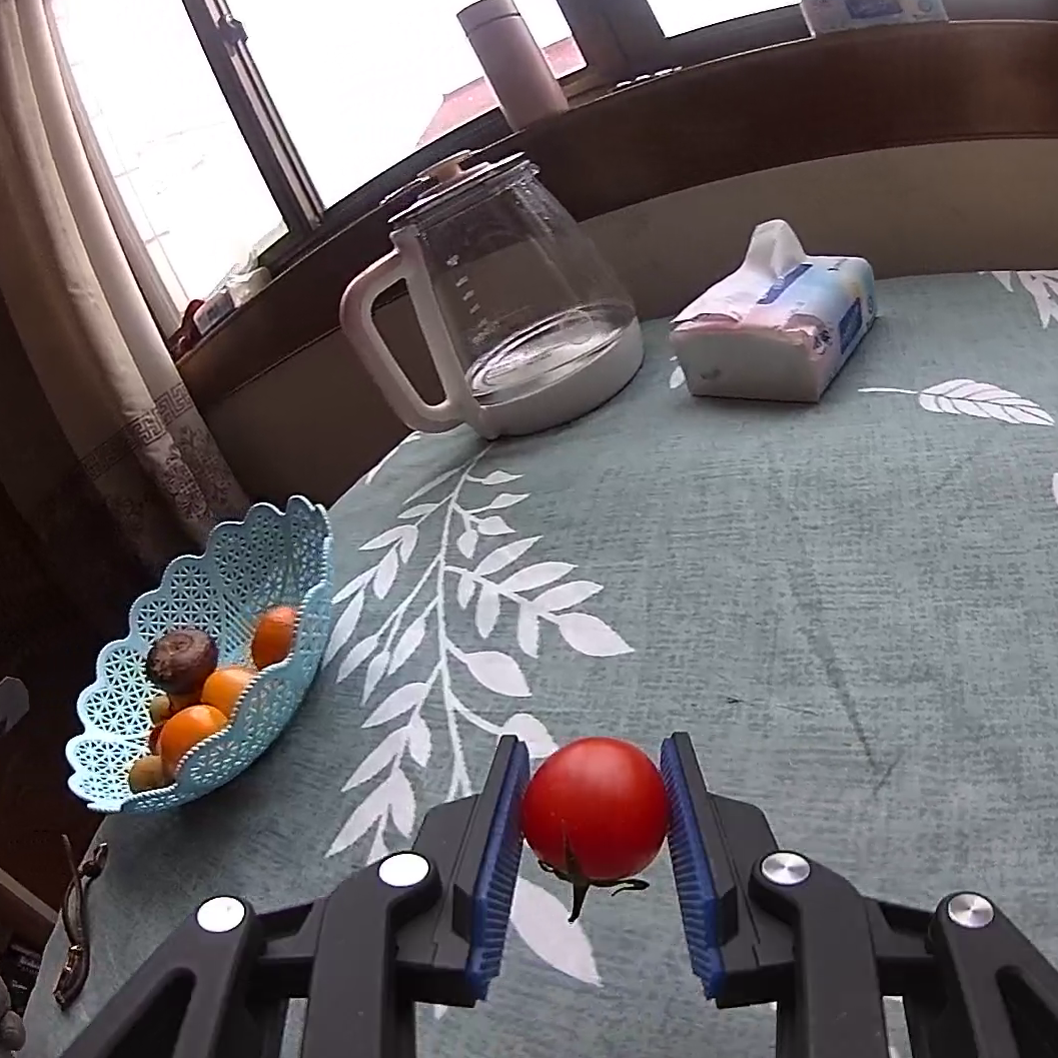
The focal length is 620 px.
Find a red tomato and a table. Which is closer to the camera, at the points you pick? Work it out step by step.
Red tomato: pixel (596, 807), depth ≈ 10.1 cm
Table: pixel (901, 637), depth ≈ 18.7 cm
Depths: 10.1 < 18.7
Answer: red tomato
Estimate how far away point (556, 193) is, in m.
0.519
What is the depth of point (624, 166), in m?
0.479
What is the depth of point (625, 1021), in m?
0.134
